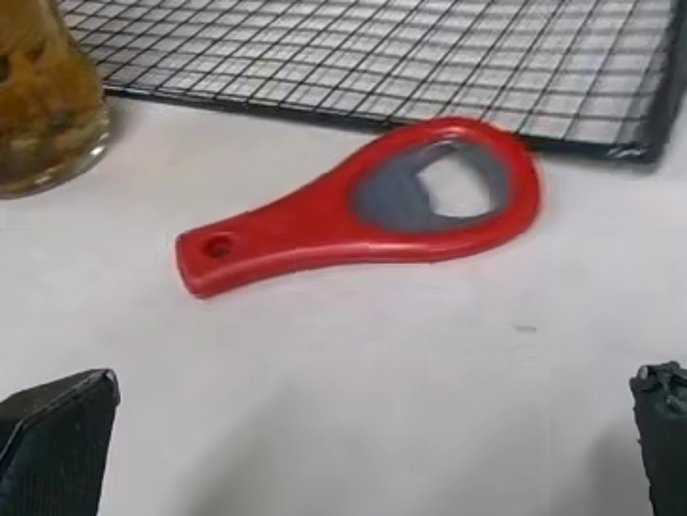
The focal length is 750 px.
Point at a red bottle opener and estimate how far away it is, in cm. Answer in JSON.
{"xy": [366, 211], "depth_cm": 18.6}
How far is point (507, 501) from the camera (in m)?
0.13
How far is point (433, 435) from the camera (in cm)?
14.5
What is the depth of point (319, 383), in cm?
15.9
